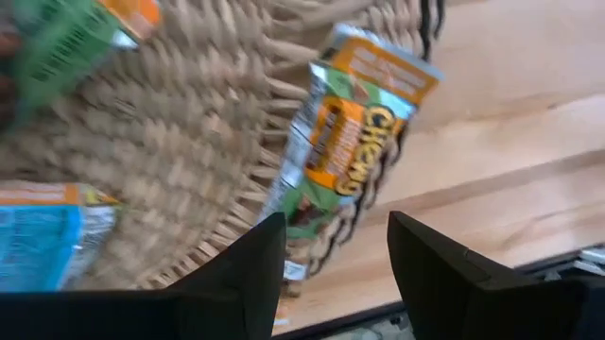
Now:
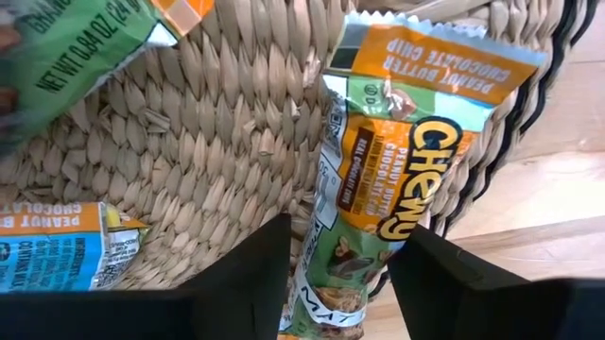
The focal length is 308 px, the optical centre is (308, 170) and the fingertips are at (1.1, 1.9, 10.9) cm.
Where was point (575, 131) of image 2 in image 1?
[459, 103]
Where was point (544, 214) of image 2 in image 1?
[450, 176]
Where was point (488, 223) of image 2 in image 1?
[408, 186]
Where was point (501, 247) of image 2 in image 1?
[426, 209]
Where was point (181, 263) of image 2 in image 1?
[153, 237]
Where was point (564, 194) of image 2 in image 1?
[464, 157]
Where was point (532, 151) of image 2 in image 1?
[431, 121]
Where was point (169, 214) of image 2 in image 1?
[139, 191]
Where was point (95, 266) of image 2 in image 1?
[77, 234]
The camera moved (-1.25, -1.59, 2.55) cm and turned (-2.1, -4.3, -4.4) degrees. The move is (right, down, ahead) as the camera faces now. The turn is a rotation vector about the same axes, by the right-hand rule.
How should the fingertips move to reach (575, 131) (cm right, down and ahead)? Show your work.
Match in image 1: (459, 103)
Lens distortion: small
Without the rotation = (459, 103) rotated by (2.1, 4.3, 4.4) degrees = (496, 101)
Parallax in x = 496 − 575 = -79 px
Pixels from centre = 496 − 308 = 188 px
Depth = (focal length × move right − pixels from centre × move ahead) / parallax = (308 × (-1.25) − 188 × 2.55) / (-79) = (-385 − 479.4) / (-79) = -864.4 / (-79) = 10.9 cm
Right of the camera ≈ 9.6 cm
Down from the camera ≈ -1.4 cm
Offset = (right, down, depth) − fingertips = (9.6, -1.4, 10.9) − (1.1, 1.9, 10.9) = (8.5, -3.3, 0.0) cm
Is that point where the fingertips would close? no
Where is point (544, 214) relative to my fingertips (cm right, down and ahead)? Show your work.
Match in image 1: (450, 176)
Lens distortion: small
Without the rotation = (450, 176) rotated by (2.1, 4.3, 4.4) degrees = (478, 177)
Parallax in x = 478 − 544 = -66 px
Pixels from centre = 478 − 308 = 170 px
Depth = (focal length × move right − pixels from centre × move ahead) / parallax = (308 × (-1.25) − 170 × 2.55) / (-66) = (-385 − 433.5) / (-66) = -818.5 / (-66) = 12.4 cm
Right of the camera ≈ 9.7 cm
Down from the camera ≈ 1.8 cm
Offset = (right, down, depth) − fingertips = (9.7, 1.8, 12.4) − (1.1, 1.9, 10.9) = (8.6, -0.1, 1.5) cm
Is that point where the fingertips would close? no
